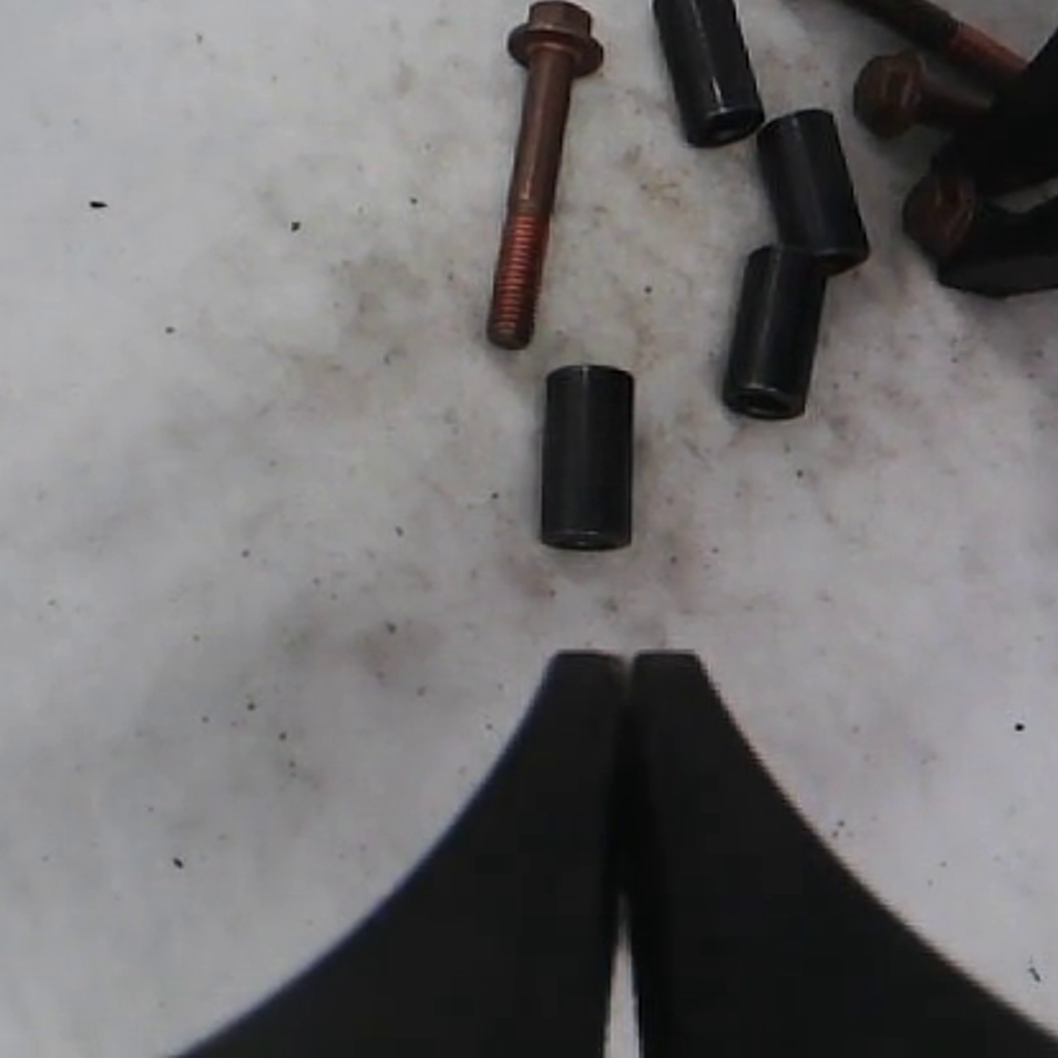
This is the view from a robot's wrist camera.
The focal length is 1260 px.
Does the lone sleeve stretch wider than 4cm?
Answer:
nope
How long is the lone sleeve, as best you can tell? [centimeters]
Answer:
3.5cm
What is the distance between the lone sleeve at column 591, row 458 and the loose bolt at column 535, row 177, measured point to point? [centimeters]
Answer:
6.1cm
